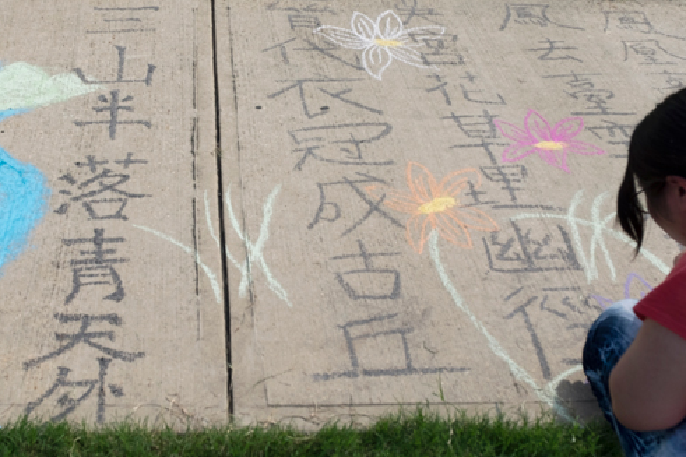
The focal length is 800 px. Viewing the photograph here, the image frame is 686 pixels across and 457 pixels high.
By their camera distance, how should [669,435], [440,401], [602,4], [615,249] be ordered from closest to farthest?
[669,435], [440,401], [615,249], [602,4]

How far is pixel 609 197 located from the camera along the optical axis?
9.65 ft

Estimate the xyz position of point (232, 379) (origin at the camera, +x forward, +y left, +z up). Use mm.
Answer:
(2170, 304, -414)

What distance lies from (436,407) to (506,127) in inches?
54.0

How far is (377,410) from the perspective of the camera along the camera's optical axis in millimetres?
2171

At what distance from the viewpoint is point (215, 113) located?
9.97 ft

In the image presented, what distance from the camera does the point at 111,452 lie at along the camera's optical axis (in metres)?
1.91

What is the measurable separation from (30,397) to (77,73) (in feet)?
5.15

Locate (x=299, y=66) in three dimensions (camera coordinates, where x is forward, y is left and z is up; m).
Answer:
(3.35, 0.19, 0.68)

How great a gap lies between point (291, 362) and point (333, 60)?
161 centimetres

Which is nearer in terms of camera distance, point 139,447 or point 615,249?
point 139,447

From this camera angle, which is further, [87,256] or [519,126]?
[519,126]

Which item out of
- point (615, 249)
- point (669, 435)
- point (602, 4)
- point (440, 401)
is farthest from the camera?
point (602, 4)

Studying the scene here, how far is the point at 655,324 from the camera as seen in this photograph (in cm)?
169

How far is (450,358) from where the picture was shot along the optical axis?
2.33 meters

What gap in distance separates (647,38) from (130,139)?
2430 mm

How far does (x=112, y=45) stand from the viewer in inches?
131

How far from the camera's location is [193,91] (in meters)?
3.13

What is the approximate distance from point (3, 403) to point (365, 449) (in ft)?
3.11

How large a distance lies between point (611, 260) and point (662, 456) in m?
0.95

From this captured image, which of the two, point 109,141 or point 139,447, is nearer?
point 139,447

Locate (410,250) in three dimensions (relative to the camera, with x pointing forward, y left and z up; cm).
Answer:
(263, -21, -7)

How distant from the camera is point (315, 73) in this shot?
3.33 m
